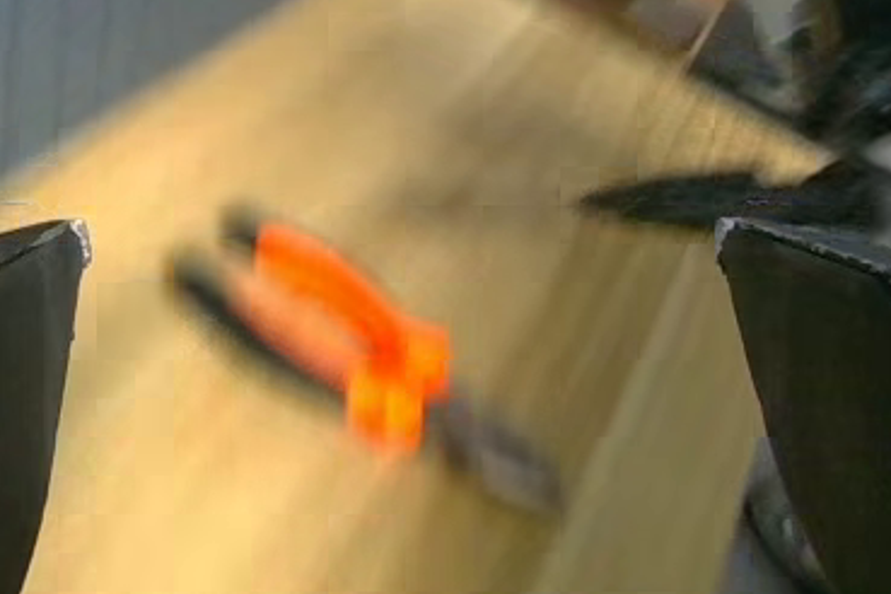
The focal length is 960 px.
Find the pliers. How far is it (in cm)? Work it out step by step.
Location: (305, 310)
Endpoints: (221, 251), (561, 497)
Apparent size = √((561 - 221)² + (497 - 251)²) = 420 px
True size ≈ 14.4 cm
Depth = focal length · true size / apparent size = 960 · 14.4 / 420 = 32.9 cm
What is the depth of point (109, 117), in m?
0.382
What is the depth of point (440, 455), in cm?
31.2
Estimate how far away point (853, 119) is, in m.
0.250
